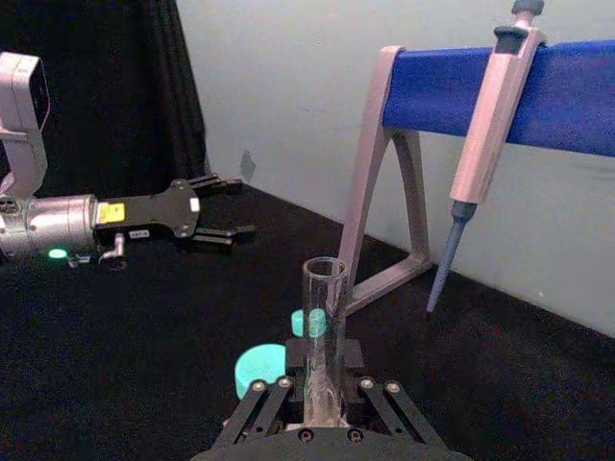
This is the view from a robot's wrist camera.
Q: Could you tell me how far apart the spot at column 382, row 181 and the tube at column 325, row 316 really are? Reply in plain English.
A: The vector from the spot at column 382, row 181 to the tube at column 325, row 316 has a length of 17.7 inches.
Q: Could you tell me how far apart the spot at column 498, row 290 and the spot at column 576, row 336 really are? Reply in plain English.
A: The vector from the spot at column 498, row 290 to the spot at column 576, row 336 has a length of 3.7 inches.
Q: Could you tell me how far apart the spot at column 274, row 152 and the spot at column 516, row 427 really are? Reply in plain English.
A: The vector from the spot at column 274, row 152 to the spot at column 516, row 427 has a length of 23.7 inches.
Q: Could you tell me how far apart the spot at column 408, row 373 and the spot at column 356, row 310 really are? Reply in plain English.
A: The vector from the spot at column 408, row 373 to the spot at column 356, row 310 has a length of 4.0 inches.
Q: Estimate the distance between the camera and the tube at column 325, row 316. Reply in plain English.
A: From the viewpoint of this photo, the tube at column 325, row 316 is 5.3 inches away.
